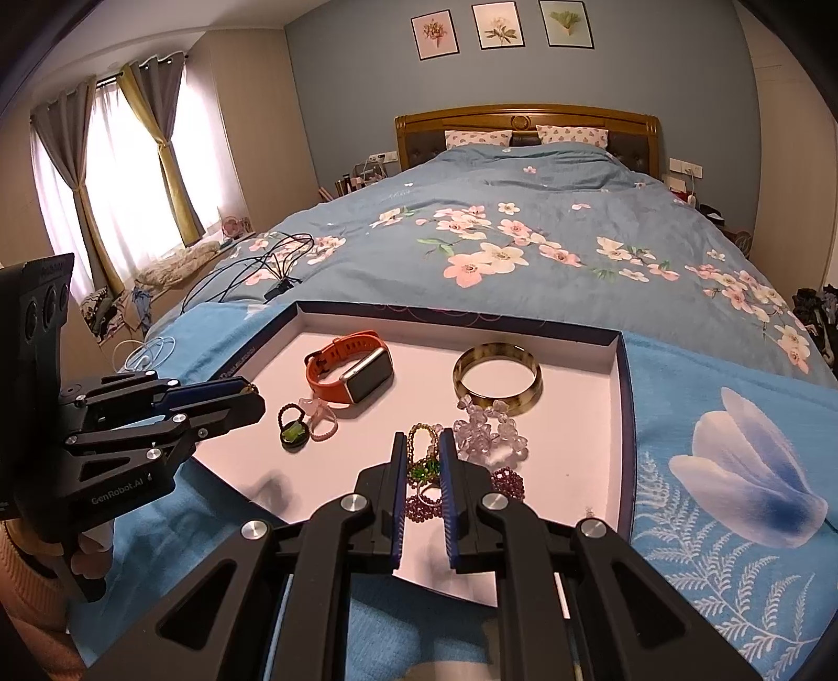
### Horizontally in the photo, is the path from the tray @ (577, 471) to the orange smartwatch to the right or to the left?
left

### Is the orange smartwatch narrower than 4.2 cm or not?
no

